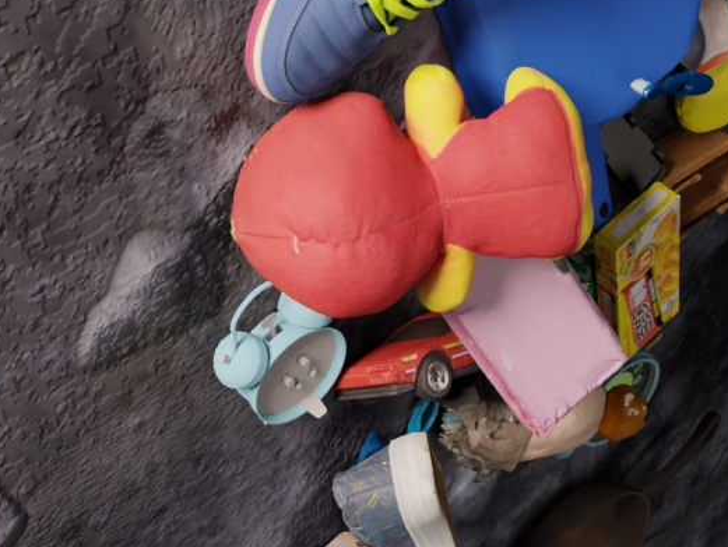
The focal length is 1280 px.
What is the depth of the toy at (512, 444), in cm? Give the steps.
Edges: (440, 431), (642, 428)
Real span parallel to the image plane ~ 16.6 cm
Span in the image = sqrt((642 - 440)**2 + (431 - 428)**2) = 202 px
Distance from the camera = focal length * real span / span in the image = 1280 * 16.6 / 202 = 105.2 cm
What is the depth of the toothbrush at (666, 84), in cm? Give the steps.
Edges: (630, 88), (713, 80)
Real span parallel to the image plane ~ 5.9 cm
Span in the image = sqrt((713 - 630)**2 + (88 - 80)**2) = 83 px
Distance from the camera = focal length * real span / span in the image = 1280 * 5.9 / 83 = 91.0 cm
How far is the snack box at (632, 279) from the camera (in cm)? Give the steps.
Edges: (637, 198), (636, 353)
Real span parallel to the image plane ~ 12.5 cm
Span in the image = sqrt((637 - 636)**2 + (353 - 198)**2) = 155 px
Distance from the camera = focal length * real span / span in the image = 1280 * 12.5 / 155 = 103.2 cm
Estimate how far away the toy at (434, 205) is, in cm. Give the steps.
Edges: (237, 247), (582, 135)
Real span parallel to the image plane ~ 21.0 cm
Span in the image = sqrt((582 - 237)**2 + (247 - 135)**2) = 363 px
Distance from the camera = focal length * real span / span in the image = 1280 * 21.0 / 363 = 74.0 cm
